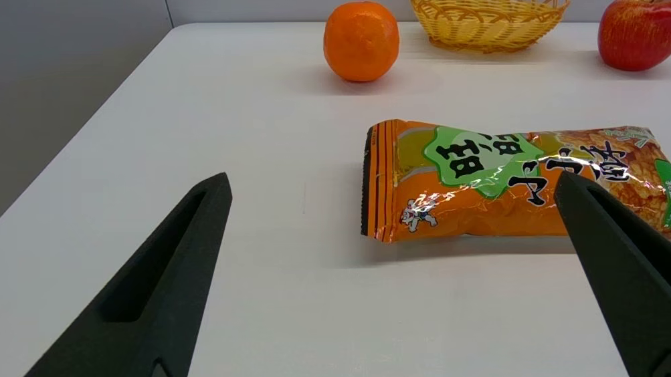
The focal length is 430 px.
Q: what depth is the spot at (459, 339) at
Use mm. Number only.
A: 218
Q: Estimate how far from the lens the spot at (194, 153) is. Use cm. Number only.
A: 36
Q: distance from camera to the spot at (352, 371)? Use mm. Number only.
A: 209
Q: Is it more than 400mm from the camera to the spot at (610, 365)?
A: no
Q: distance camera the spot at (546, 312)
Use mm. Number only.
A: 227
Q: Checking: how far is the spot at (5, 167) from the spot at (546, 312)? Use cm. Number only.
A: 90
